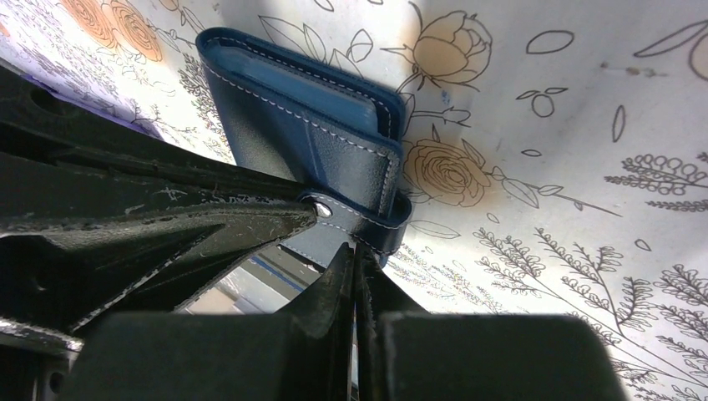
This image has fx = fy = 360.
**How much distance separates the camera from the spot at (685, 369)? Answer in a sentence.**
Relative to the camera, the spot at (685, 369) sits at a depth of 11.2 centimeters.

**What's the straight distance from the spot at (287, 121) over to the spot at (646, 112)? Answer in a sentence.**
Going straight from the spot at (287, 121) to the spot at (646, 112) covers 9.0 centimeters.

**Am I right that the spot at (657, 241) is closer to the camera than the spot at (287, 121), or not? Return a boolean.**
True

**What's the depth to the spot at (646, 112)? Answer in a sentence.**
Looking through the camera, the spot at (646, 112) is about 6.7 centimeters away.

**Estimate, in the real 3D scene, the distance from the spot at (330, 130) to the spot at (361, 134). Answer in a sentence.**
As the crow flies, the spot at (330, 130) to the spot at (361, 134) is 1.0 centimeters.

**How far into the scene is the spot at (41, 255), counting from the camera? Answer in a sentence.**
From where the picture was taken, the spot at (41, 255) is about 9.4 centimeters away.

**How much distance separates the camera from the spot at (330, 130)? Answer in a sentence.**
The image puts the spot at (330, 130) at a depth of 10.6 centimeters.

**What distance is the spot at (361, 134) from the camera at? Answer in a sentence.**
Measured from the camera, the spot at (361, 134) is 10.3 centimeters away.

